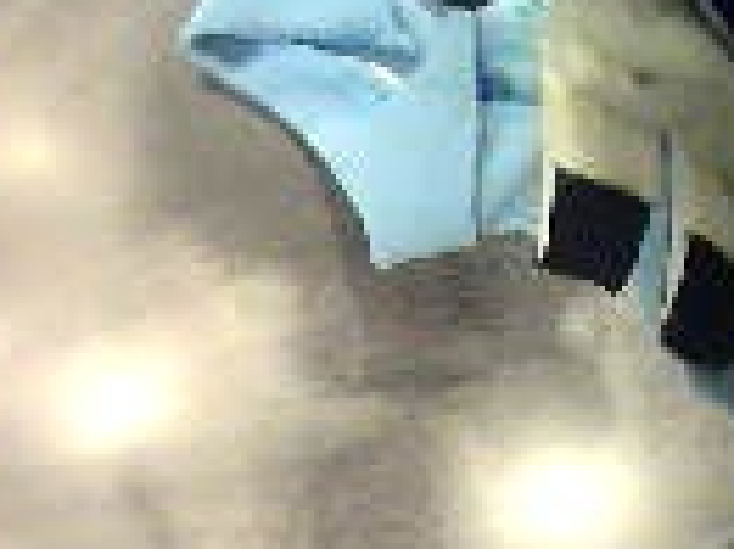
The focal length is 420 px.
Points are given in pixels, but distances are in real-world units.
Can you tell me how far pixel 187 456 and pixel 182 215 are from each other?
5.34 inches

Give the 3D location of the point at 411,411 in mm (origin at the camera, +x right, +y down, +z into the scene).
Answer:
(25, 65, 219)

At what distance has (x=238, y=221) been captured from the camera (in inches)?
8.54

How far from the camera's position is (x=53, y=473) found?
0.204m

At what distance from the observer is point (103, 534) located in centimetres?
20.5

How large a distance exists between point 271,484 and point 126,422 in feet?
0.313

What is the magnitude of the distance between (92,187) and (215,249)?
0.083m

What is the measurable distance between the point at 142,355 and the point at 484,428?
186 millimetres

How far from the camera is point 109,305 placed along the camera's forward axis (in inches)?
8.32

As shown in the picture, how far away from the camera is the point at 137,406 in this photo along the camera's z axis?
21.0cm

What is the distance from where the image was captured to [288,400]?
0.215 metres

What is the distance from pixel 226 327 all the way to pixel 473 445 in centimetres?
13.9

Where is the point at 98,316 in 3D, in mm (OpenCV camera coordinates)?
(-148, 16, 211)

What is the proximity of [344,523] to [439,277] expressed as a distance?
136 millimetres

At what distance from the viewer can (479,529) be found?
0.220 metres

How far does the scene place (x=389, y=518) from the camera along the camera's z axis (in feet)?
0.711

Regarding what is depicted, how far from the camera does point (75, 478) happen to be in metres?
0.206

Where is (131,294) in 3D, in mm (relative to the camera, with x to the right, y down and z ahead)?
(-124, 4, 212)
